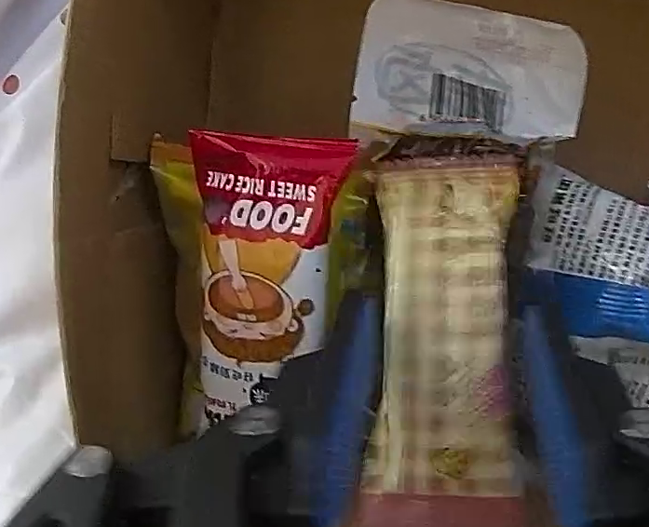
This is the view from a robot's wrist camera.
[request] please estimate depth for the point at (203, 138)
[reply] 14.6 centimetres.
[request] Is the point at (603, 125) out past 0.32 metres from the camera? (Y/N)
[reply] N.
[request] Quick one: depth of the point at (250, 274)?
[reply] 14.8 centimetres.
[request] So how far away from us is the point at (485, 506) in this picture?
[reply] 10.7 centimetres.
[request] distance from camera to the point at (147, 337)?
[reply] 16.7 centimetres.
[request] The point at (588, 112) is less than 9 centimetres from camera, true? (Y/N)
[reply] N.
